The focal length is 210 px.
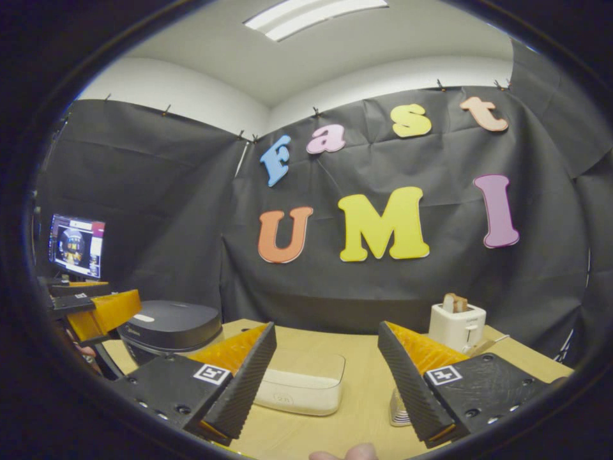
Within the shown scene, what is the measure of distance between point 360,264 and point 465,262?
1.335ft

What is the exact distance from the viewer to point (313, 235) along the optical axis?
0.97m

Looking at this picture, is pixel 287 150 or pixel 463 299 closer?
pixel 463 299

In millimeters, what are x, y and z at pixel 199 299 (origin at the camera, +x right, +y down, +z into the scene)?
(-657, 454, 1087)

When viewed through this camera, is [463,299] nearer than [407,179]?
Yes

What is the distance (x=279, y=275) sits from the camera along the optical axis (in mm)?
1007

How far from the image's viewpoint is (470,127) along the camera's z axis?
63.9cm

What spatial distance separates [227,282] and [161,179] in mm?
849

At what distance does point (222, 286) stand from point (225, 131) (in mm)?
1376

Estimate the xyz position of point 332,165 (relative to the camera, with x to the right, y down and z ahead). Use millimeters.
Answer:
(126, -376, 1031)

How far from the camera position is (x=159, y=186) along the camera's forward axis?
3.387 feet

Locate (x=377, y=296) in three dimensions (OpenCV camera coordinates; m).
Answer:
(0.264, 0.278, 0.723)

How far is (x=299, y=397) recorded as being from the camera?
244mm

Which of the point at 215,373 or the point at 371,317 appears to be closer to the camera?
the point at 215,373

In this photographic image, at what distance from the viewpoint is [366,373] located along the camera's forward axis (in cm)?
41.0

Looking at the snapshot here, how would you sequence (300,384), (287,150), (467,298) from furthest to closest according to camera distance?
(287,150) > (467,298) > (300,384)

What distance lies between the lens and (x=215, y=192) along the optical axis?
1350 mm

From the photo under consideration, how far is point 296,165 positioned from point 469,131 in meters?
0.96

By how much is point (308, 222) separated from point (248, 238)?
413mm

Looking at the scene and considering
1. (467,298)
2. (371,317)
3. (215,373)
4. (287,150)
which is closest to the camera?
(215,373)

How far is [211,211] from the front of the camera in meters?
1.30

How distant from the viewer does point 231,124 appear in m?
1.89

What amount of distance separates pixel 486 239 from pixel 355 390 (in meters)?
0.68
